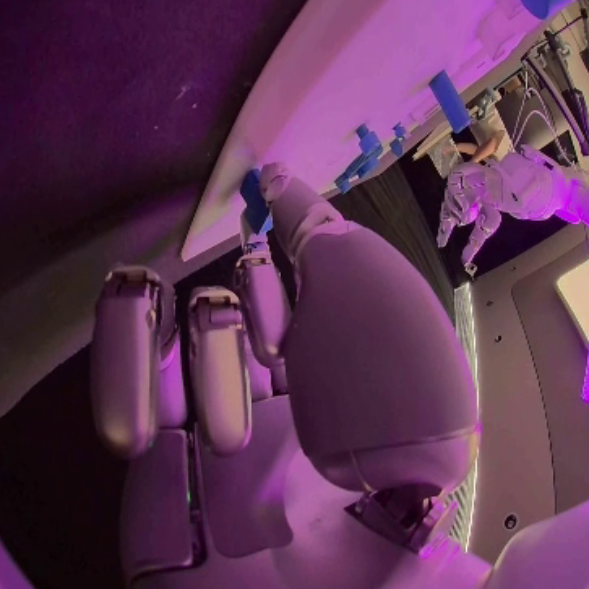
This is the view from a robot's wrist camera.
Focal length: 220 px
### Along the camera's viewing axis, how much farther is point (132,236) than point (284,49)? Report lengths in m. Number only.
0.042

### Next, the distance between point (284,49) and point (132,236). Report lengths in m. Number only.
0.102

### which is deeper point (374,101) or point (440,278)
point (440,278)

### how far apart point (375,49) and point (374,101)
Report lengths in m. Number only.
0.051

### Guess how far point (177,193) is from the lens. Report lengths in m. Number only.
0.097

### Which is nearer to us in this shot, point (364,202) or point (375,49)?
point (375,49)

